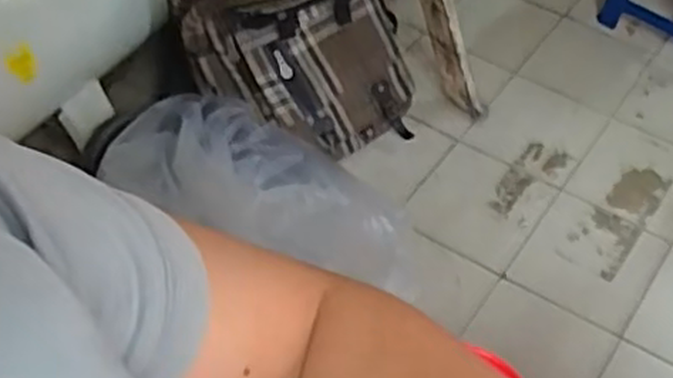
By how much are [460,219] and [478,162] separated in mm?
116

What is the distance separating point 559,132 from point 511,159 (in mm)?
107

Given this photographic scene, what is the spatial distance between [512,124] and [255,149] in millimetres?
460

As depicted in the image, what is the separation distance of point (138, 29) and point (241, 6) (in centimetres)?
16.5

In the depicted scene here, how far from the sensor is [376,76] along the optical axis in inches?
49.39

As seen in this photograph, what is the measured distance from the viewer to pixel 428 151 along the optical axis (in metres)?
1.275

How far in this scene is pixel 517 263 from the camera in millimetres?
1150

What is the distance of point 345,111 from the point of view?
1.240 meters

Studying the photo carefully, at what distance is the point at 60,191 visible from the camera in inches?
11.72

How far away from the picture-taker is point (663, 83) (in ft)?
4.458

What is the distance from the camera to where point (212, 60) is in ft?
3.876

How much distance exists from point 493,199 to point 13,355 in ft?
3.453

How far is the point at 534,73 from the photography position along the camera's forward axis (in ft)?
4.528

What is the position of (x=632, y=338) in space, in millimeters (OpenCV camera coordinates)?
(419, 213, 1067)

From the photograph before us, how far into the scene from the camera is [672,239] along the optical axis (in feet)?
3.763

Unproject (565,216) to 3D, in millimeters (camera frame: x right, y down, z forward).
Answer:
(356, 42, 1195)

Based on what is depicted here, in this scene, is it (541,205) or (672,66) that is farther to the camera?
(672,66)

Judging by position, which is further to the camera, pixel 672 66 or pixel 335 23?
pixel 672 66

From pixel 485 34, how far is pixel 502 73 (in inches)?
4.19

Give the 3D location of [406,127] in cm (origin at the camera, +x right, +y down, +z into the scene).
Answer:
(11.5, -9.9, 128.7)
